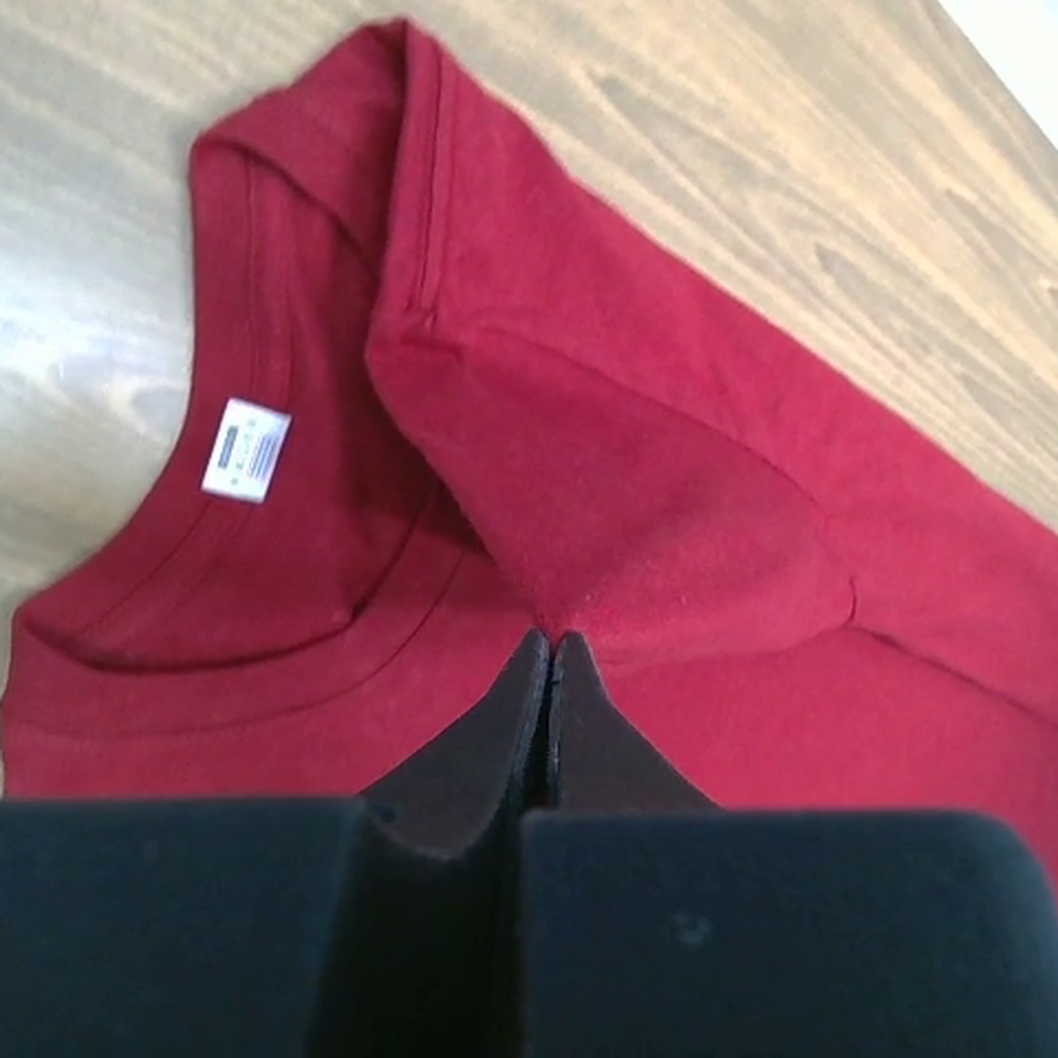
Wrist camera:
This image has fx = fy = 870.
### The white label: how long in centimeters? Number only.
2.8

